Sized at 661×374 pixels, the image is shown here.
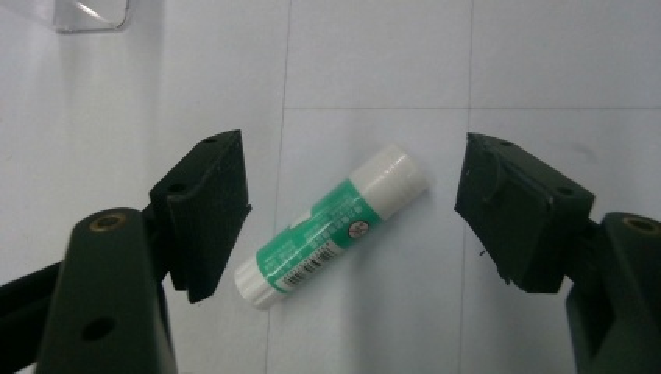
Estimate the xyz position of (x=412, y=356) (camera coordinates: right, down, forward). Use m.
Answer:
(0.038, 0.079, 0.158)

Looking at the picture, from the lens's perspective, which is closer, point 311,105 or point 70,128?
point 311,105

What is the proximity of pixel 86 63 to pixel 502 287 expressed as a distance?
10.65 inches

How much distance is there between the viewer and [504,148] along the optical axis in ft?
0.31

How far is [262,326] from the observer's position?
0.18 metres

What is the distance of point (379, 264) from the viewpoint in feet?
0.54

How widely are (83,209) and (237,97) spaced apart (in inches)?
4.77

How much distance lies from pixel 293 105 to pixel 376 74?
0.04 m

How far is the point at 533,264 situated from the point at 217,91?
173 millimetres

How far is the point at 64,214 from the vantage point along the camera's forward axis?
0.689ft

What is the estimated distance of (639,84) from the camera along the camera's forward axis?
14.3 cm

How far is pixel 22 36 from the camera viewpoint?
8.94 inches

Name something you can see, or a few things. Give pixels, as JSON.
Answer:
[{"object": "clear box", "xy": [86, 14]}]

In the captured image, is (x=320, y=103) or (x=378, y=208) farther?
(x=320, y=103)

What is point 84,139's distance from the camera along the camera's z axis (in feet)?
0.69

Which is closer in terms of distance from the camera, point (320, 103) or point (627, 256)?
point (627, 256)

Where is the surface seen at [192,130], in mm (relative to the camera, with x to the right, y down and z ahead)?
(-79, -33, 192)

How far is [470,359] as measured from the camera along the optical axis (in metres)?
0.15
